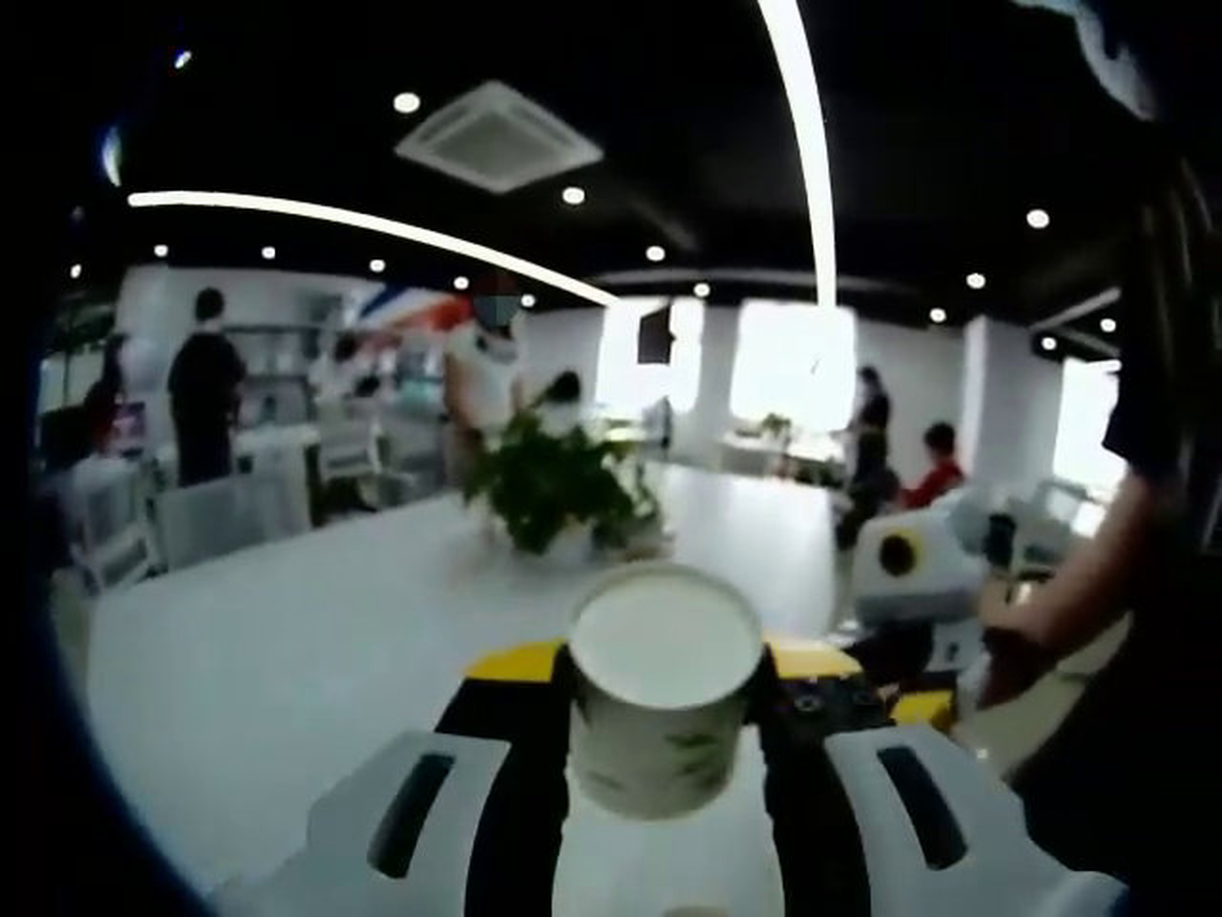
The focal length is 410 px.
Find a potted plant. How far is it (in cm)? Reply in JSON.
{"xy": [569, 486], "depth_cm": 74.6}
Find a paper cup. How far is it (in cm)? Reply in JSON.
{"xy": [669, 640], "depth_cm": 9.4}
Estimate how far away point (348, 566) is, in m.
0.66
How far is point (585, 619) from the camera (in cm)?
10.0
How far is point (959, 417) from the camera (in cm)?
394.8
